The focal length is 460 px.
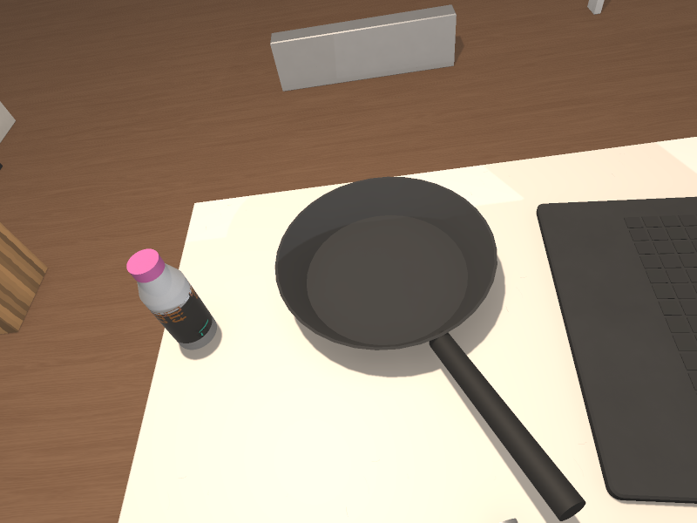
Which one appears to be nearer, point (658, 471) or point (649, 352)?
point (658, 471)

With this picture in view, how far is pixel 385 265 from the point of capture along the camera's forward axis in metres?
0.538

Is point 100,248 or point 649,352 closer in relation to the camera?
point 649,352

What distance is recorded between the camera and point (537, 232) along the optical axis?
544 mm

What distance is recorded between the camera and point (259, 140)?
1.974 meters

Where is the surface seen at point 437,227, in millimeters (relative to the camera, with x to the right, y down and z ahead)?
(110, -41, 563)

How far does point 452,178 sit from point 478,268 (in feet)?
0.565

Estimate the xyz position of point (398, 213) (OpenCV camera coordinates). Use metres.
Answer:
(0.064, -0.062, 0.584)

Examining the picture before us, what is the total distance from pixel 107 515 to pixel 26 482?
26.4 centimetres

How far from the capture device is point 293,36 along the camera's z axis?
202.3cm

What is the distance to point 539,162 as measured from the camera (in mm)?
617

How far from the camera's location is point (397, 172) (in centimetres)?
173.0

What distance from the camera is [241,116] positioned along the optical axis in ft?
6.924

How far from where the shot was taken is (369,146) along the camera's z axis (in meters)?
1.850

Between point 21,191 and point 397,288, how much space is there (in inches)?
82.53

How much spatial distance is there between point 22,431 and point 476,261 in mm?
1380

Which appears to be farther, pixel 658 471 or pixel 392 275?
pixel 392 275
